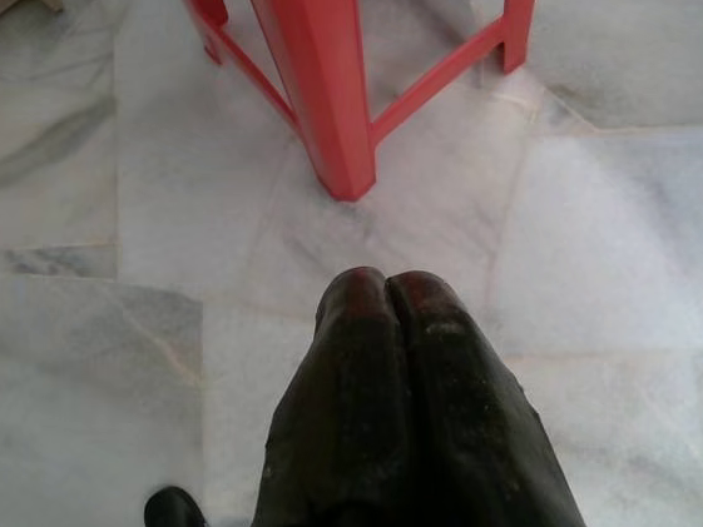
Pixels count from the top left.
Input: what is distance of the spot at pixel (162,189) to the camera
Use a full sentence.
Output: The distance between the camera and the spot at pixel (162,189) comes out to 73.1 cm.
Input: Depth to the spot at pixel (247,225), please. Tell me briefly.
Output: The depth of the spot at pixel (247,225) is 69.4 cm.
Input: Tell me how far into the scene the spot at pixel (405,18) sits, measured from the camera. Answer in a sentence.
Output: The spot at pixel (405,18) is at a depth of 70.9 cm.
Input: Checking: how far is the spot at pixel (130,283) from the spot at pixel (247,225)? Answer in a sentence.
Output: The real-world distance between the spot at pixel (130,283) and the spot at pixel (247,225) is approximately 18.2 cm.
